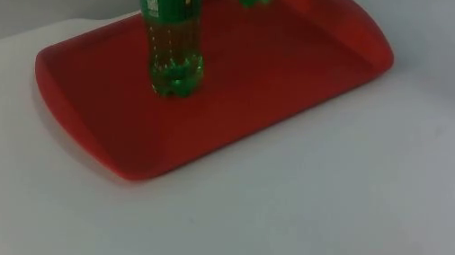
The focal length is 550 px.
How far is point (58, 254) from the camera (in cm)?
49.1
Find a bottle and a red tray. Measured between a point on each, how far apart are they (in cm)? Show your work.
Bottle: at (170, 4), depth ≈ 52.3 cm
Red tray: at (280, 58), depth ≈ 65.2 cm
Difference across the image ≈ 13.0 cm
Depth difference = 65.2 - 52.3 = 12.9 cm
Straight-line distance = √(difference across the image² + depth difference²) = √(13.0² + 12.9²) = 18.3 cm
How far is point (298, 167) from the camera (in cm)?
54.4
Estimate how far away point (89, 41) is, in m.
0.687
